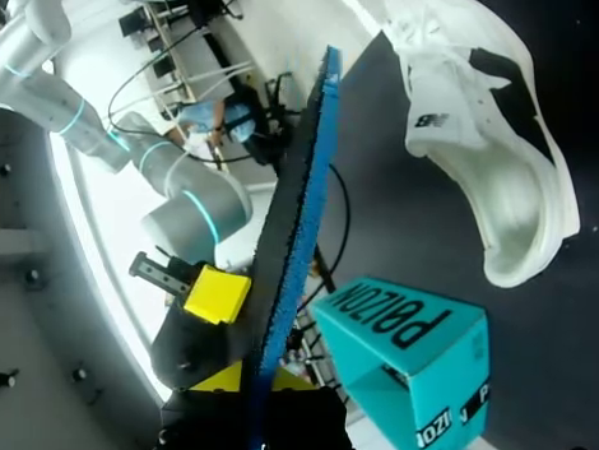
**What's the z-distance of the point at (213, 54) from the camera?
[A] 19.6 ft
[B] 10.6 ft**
B

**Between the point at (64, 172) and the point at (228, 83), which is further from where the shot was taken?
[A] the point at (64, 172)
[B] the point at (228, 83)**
B

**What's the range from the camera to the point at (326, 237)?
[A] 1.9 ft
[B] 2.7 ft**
B

